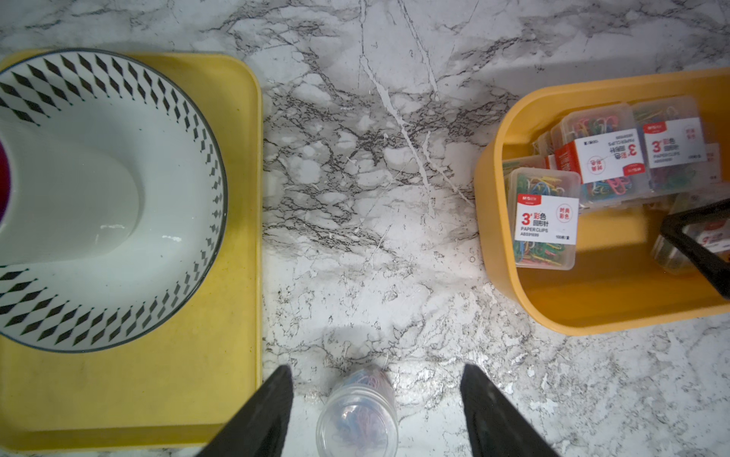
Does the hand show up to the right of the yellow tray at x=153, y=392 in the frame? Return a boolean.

true

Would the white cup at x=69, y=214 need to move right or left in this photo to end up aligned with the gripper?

right

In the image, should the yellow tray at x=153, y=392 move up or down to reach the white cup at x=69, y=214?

up

